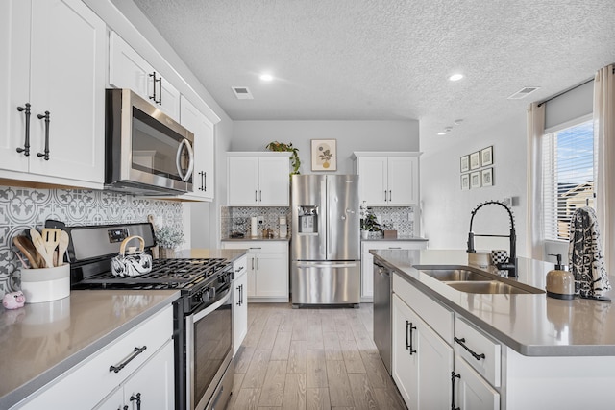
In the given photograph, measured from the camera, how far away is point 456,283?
1825mm

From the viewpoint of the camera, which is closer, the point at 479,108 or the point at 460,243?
the point at 479,108

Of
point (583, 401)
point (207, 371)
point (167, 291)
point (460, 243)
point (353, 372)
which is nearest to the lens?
point (583, 401)

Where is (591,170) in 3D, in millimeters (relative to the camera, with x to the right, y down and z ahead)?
(3216, -392, 3752)

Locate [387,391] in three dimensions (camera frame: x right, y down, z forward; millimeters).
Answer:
(556, 1293, 2297)

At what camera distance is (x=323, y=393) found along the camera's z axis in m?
2.29

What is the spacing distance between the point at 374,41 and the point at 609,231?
2.90m

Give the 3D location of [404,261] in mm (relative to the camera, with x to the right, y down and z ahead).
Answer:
(671, 394, 2301)

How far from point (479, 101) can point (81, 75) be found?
4.32 metres

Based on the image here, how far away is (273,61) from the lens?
10.2 ft

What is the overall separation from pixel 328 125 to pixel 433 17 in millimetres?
2744

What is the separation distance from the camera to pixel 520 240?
4957 millimetres

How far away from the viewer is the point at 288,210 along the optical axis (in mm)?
5012

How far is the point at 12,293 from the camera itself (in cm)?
124

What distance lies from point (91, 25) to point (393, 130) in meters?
4.36

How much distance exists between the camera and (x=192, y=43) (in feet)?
9.14

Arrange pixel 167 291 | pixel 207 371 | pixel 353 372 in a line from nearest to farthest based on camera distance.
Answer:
pixel 167 291, pixel 207 371, pixel 353 372

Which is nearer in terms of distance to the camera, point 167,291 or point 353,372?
point 167,291

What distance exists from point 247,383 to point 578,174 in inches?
169

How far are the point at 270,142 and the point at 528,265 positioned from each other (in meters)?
3.73

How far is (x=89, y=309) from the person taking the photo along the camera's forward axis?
118 cm

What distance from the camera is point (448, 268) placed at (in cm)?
212

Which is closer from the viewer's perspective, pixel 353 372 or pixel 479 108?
pixel 353 372
